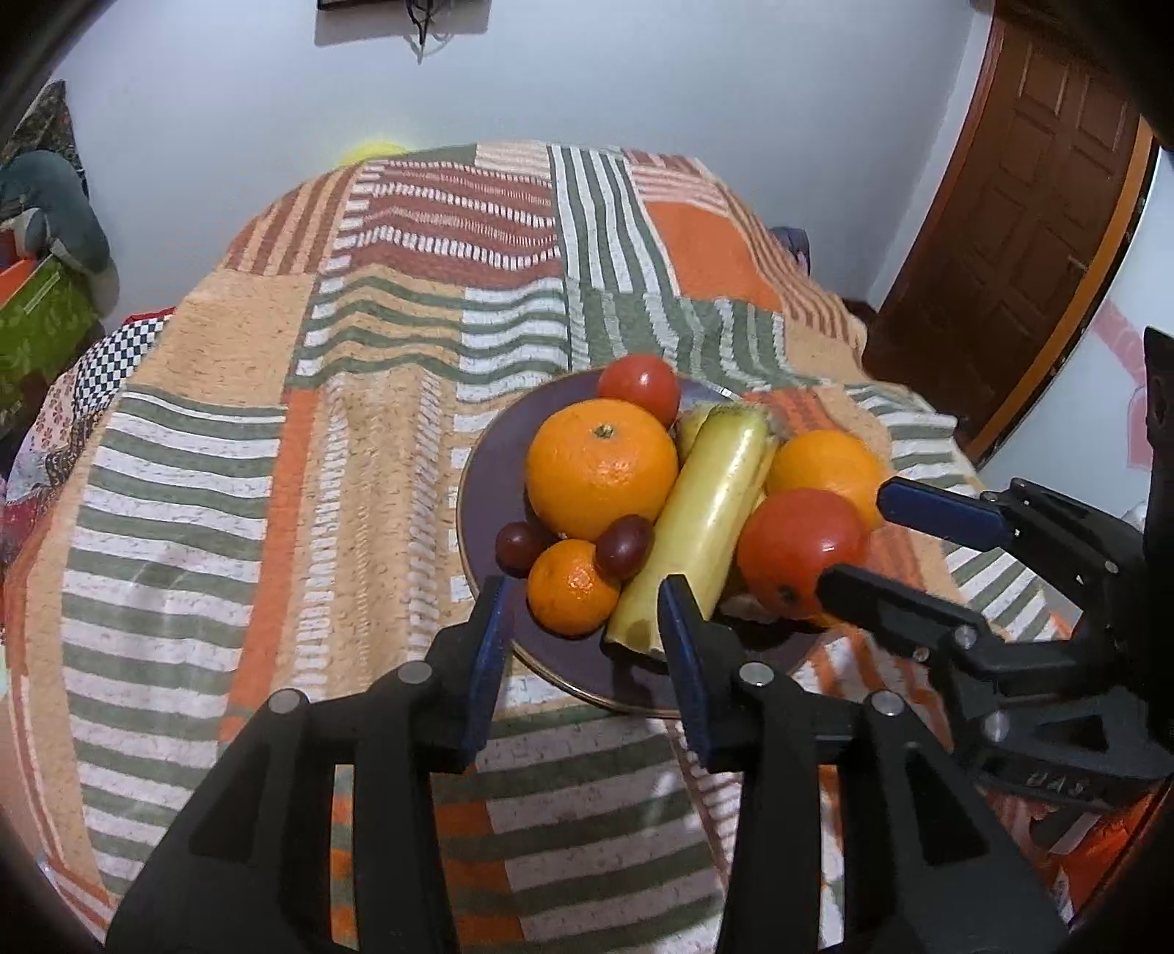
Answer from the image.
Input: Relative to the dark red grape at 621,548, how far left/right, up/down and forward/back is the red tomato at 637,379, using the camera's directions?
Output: 1.3 centimeters right; 7.3 centimeters up; 6.1 centimeters forward
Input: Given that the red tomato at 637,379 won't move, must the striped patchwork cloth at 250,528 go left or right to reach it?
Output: Right
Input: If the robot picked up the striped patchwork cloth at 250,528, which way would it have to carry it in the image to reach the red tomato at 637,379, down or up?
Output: Up
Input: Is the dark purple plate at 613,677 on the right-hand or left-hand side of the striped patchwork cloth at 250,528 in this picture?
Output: Right
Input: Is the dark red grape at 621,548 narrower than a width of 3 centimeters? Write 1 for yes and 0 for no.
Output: 1
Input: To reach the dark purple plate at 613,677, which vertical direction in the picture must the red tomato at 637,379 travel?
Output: Down
